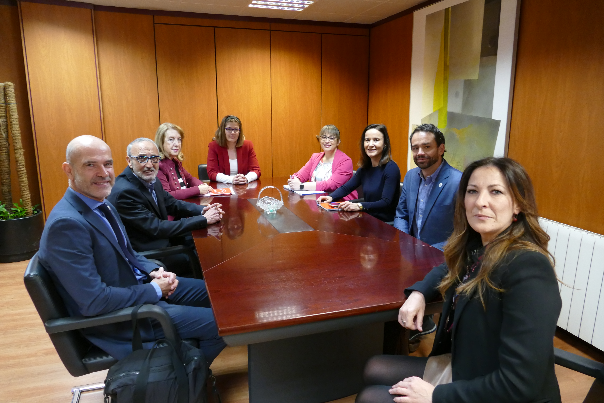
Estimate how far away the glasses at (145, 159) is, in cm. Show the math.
Edges: (129, 156), (161, 156)
Physical size ~ 17.1 cm
Size in the image = 161 - 129 = 32 px
Focal length ~ 420 px
Distance from the camera = focal length * physical size / size in the image = 420 * 17.1 / 32 = 224.4 cm
